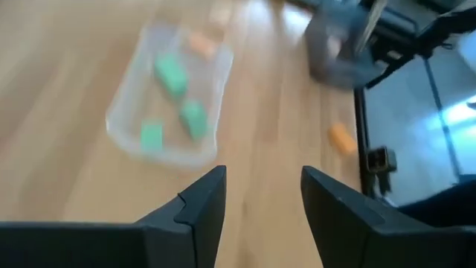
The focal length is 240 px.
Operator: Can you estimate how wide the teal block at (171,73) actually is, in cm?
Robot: approx. 4.2 cm
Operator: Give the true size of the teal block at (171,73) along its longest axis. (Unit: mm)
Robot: approx. 73 mm
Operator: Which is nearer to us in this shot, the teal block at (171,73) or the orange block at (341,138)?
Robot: the teal block
